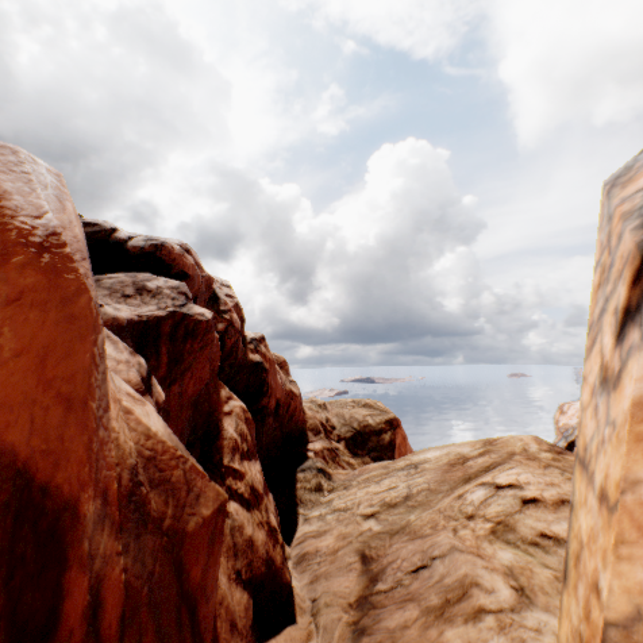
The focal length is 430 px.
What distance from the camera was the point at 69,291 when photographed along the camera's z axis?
1.89 m

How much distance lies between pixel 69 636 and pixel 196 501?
130 centimetres

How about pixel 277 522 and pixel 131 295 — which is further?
pixel 277 522

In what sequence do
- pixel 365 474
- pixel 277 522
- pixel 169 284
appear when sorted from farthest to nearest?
pixel 365 474 > pixel 277 522 > pixel 169 284

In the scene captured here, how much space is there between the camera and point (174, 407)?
994 cm

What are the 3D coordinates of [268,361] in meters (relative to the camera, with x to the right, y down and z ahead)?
(-2.69, 2.00, 21.43)

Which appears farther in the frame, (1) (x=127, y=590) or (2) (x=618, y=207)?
(2) (x=618, y=207)

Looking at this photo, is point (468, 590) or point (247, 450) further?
point (247, 450)

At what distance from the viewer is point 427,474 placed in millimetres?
15535

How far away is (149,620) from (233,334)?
1719cm

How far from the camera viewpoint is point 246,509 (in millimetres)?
11186

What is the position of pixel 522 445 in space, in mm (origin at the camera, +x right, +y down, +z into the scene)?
(6854, 4257, 15012)

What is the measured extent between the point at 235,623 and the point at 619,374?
7.93 metres

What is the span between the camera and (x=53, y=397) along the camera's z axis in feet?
5.45

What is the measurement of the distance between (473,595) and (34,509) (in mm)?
8543

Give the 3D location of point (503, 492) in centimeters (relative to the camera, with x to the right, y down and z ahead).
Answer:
(507, 480, 1225)

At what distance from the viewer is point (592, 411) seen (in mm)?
6748

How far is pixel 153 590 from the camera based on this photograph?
2.12 meters

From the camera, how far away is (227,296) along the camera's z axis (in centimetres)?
2155

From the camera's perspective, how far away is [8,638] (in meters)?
1.30

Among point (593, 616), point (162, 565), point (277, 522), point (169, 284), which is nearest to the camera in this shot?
point (162, 565)

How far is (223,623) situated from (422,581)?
4.27 m

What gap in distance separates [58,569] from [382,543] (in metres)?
12.5
